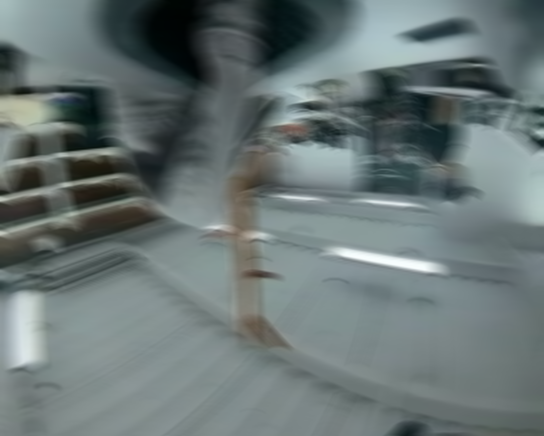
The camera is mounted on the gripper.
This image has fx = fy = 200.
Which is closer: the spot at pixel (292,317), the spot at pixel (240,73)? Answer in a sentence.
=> Weighing the spot at pixel (292,317) against the spot at pixel (240,73) for camera distance, the nearer is the spot at pixel (240,73).
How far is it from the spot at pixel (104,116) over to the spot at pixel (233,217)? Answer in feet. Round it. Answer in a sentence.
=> Measured in 3D, the distance from the spot at pixel (104,116) to the spot at pixel (233,217) is 9 feet.
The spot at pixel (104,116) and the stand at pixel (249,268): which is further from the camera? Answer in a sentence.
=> As for the spot at pixel (104,116) and the stand at pixel (249,268), the farther away is the spot at pixel (104,116).
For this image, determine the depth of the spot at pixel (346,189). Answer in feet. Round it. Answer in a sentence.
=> From the lens, the spot at pixel (346,189) is about 17 feet away.
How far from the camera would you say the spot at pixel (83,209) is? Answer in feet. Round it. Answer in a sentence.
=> Relative to the camera, the spot at pixel (83,209) sits at a depth of 7 feet.
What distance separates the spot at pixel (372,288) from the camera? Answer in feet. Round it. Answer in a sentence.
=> In this image, the depth of the spot at pixel (372,288) is roughly 8 feet.
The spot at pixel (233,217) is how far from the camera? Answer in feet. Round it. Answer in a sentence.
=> The picture puts the spot at pixel (233,217) at a depth of 1 foot.
